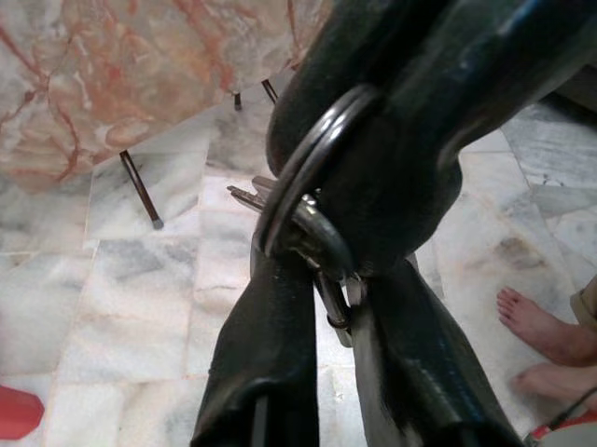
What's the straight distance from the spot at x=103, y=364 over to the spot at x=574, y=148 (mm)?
1404 millimetres.

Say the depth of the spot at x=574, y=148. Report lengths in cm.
115.2 centimetres.

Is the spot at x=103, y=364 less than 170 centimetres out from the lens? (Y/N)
Y.

